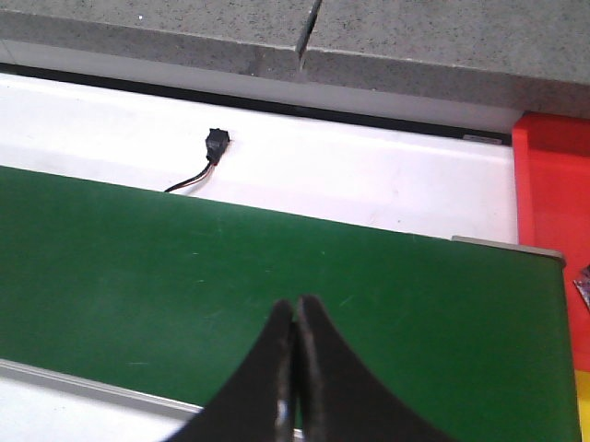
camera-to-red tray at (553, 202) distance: 42 centimetres.
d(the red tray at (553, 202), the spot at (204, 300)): 33 centimetres.
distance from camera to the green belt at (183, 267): 32 centimetres.
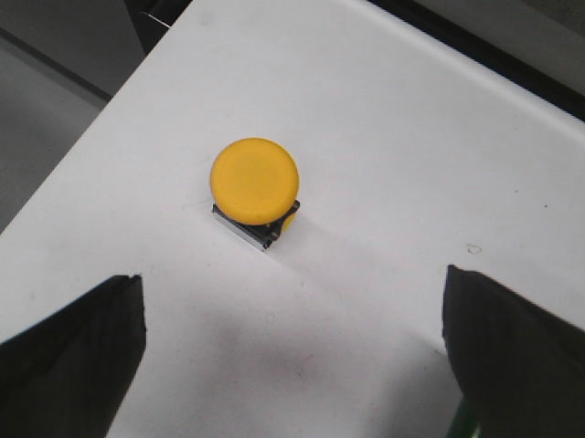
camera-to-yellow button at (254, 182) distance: 19 centimetres.
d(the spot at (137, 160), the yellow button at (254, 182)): 11 centimetres.
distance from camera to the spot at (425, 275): 26 centimetres.
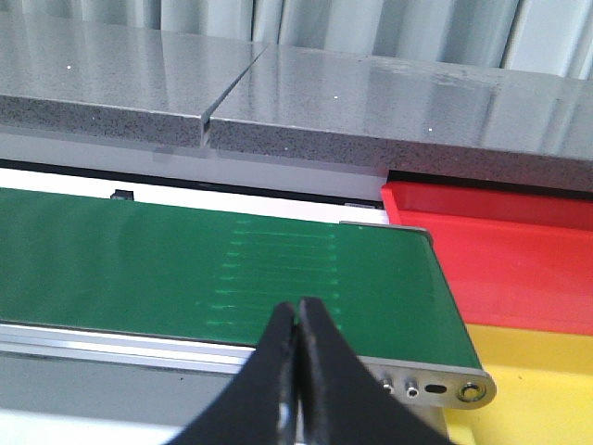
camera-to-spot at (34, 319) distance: 25 centimetres.
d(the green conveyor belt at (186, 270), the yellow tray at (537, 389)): 25 centimetres.
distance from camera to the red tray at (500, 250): 49 centimetres.
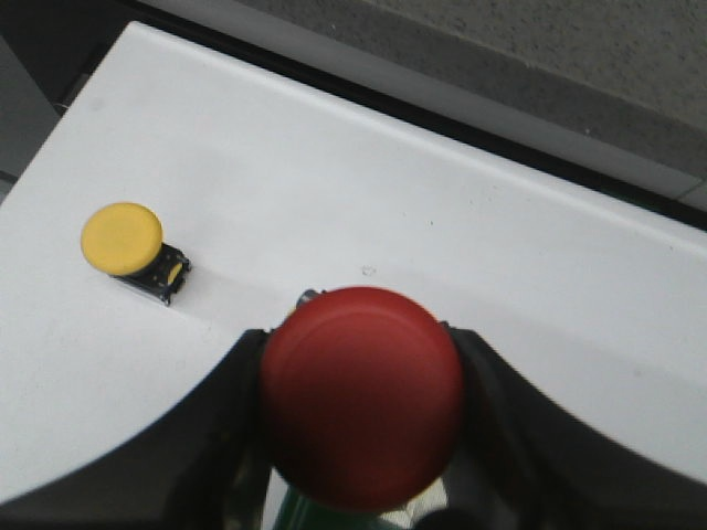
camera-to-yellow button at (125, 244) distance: 27 centimetres.
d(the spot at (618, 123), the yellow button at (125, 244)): 28 centimetres.
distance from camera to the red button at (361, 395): 9 centimetres.
